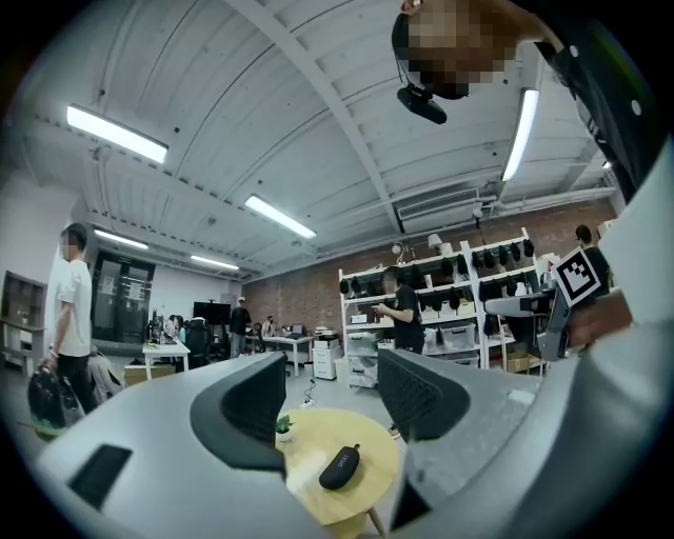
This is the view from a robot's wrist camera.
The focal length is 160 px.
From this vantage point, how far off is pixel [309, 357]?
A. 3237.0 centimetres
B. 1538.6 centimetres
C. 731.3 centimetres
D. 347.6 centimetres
D. 347.6 centimetres
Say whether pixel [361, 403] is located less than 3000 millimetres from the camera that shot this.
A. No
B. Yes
B. Yes
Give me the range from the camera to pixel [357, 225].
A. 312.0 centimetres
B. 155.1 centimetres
A. 312.0 centimetres
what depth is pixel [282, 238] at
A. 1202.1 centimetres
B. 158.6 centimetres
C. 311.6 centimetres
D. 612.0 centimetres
C. 311.6 centimetres
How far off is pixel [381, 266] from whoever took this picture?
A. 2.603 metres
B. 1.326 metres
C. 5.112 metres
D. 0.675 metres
A. 2.603 metres
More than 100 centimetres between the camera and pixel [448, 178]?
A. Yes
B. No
A. Yes
